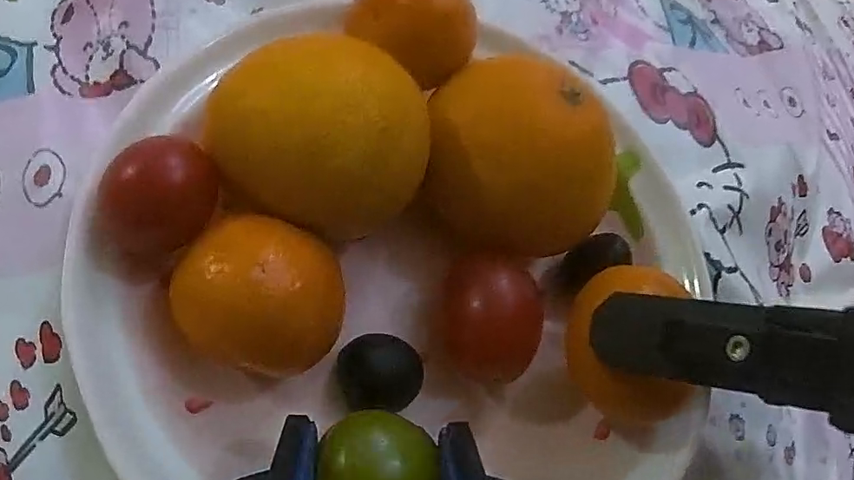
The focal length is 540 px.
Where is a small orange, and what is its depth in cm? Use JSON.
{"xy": [258, 298], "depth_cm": 11.6}
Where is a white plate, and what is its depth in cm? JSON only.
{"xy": [176, 458], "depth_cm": 11.7}
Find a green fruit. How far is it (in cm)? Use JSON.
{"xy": [378, 466], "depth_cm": 11.1}
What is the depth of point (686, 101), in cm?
19.7
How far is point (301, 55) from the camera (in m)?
0.119
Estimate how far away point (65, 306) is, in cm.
11.5
